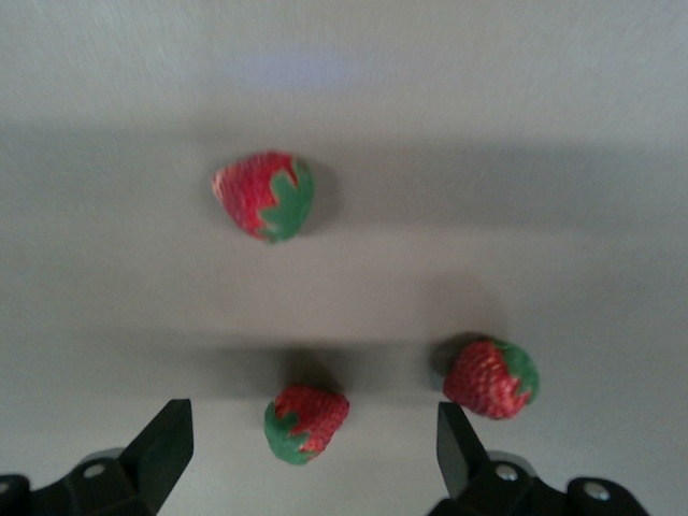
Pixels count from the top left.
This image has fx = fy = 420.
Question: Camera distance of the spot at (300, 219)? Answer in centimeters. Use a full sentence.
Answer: In this image, the depth of the spot at (300, 219) is roughly 14.3 centimetres.

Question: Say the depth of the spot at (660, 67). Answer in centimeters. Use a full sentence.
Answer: Measured from the camera, the spot at (660, 67) is 14.1 centimetres away.

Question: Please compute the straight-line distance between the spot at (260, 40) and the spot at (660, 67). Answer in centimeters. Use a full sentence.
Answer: The straight-line distance between the spot at (260, 40) and the spot at (660, 67) is 13.6 centimetres.

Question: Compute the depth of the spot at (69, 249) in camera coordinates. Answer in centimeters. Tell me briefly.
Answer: The spot at (69, 249) sits 16.5 centimetres from the camera.

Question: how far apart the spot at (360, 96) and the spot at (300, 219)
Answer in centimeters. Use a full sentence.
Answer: A straight line from the spot at (360, 96) to the spot at (300, 219) would be 4.8 centimetres long.

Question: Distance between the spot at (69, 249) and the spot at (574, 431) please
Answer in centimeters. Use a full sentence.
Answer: The distance from the spot at (69, 249) to the spot at (574, 431) is 24.0 centimetres.

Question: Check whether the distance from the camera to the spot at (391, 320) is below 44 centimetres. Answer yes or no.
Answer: Yes

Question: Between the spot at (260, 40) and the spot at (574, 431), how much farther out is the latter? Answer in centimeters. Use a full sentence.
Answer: Along the optical axis, the spot at (574, 431) lies beyond the spot at (260, 40) by 6.1 centimetres.

